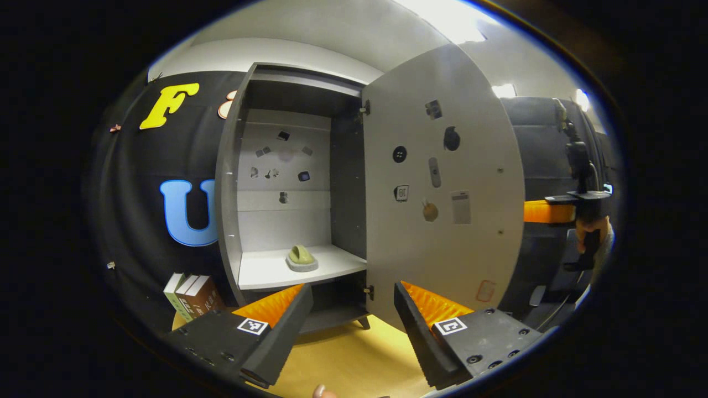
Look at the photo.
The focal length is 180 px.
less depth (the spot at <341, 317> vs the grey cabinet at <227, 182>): The grey cabinet at <227, 182>
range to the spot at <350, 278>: 21 in
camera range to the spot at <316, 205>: 28 in
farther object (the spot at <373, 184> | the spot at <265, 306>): The spot at <373, 184>
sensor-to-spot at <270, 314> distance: 3 in
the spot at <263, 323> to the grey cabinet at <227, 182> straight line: 15 in
